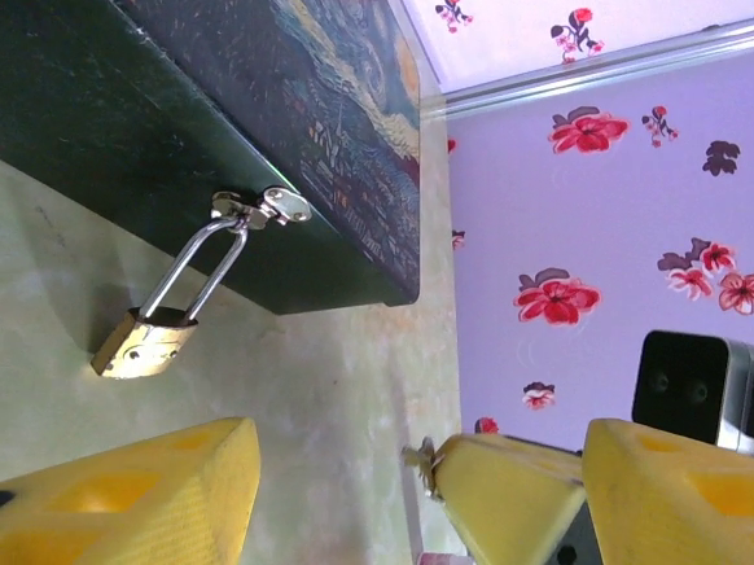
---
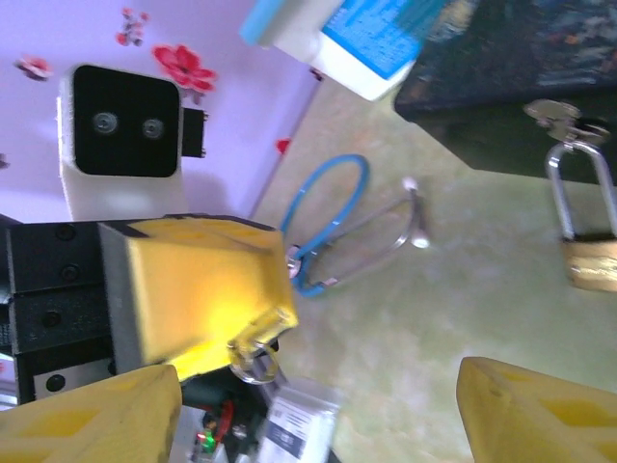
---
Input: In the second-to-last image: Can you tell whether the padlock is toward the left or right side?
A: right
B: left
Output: B
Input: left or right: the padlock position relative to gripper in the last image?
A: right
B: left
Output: A
